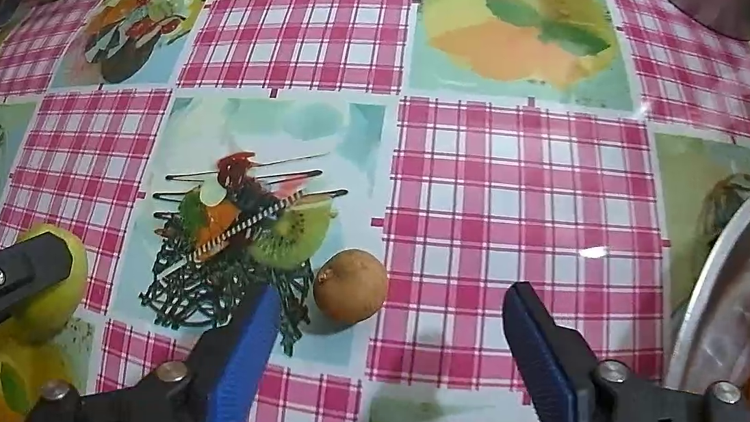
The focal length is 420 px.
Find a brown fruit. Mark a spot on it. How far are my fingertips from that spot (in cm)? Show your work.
Where the fingertips would meet: pixel (391, 296), depth ≈ 12.9 cm
Brown fruit: pixel (350, 286), depth ≈ 13.9 cm
Ahead = object depth − fingertip depth = 13.9 − 12.9 = 1.0 cm
Right of the fingertips ≈ -1.4 cm
Down from the fingertips ≈ -0.1 cm
Total distance = √(ahead² + right² + down²) = √(1.0² + (-1.4)² + (-0.1)²) = 1.7 cm
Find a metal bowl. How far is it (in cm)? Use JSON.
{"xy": [725, 279], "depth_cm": 13.3}
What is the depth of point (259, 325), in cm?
9.1
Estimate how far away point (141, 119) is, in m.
0.200
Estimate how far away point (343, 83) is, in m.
0.198
